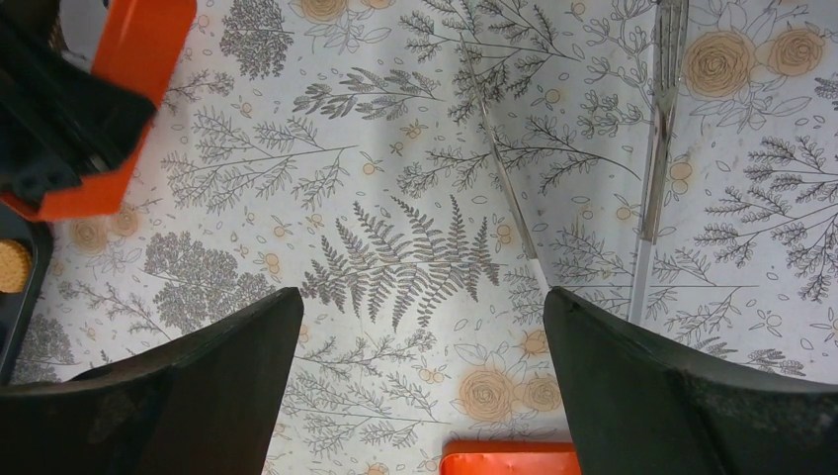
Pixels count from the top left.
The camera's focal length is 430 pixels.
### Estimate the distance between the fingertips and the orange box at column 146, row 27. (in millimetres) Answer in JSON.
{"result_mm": 285}

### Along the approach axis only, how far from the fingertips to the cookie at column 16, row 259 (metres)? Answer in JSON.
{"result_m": 0.14}

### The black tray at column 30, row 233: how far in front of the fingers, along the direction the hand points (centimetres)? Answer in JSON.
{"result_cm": 16}

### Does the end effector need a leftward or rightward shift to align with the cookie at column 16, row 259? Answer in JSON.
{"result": "left"}

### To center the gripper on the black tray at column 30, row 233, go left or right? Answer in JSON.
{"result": "left"}

